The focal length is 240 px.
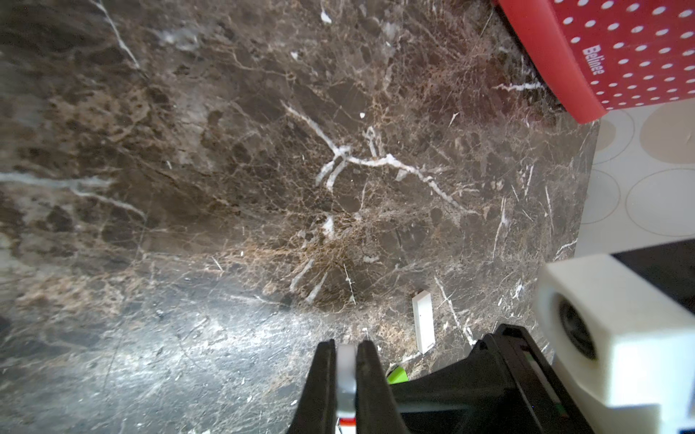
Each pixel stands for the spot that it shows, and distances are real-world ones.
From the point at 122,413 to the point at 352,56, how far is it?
22.8cm

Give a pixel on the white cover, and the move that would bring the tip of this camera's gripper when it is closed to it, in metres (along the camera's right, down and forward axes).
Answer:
(345, 366), offset (0.000, -0.004, -0.014)

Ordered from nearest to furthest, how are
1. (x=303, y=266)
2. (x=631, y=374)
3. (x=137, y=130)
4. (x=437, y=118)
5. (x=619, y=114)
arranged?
(x=631, y=374)
(x=137, y=130)
(x=303, y=266)
(x=437, y=118)
(x=619, y=114)

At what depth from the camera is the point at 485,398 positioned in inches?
4.48

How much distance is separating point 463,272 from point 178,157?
271mm

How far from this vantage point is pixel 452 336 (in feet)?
0.89

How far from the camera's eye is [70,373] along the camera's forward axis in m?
0.11

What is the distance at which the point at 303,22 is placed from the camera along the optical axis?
0.14m

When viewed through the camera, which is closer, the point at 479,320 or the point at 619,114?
the point at 479,320

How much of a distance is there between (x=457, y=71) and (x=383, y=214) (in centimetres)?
14.0

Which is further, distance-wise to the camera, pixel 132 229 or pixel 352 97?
pixel 352 97

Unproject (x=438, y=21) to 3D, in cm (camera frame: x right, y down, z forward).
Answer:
(7.6, -14.8, 19.6)

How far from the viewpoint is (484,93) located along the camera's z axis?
9.48 inches

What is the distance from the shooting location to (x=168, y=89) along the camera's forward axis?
0.11m

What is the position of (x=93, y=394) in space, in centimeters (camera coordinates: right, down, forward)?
(-11.9, 7.9, 11.5)

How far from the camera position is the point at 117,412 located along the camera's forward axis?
0.12 m

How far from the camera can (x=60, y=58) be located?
0.10 metres

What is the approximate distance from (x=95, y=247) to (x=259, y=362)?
0.11 m
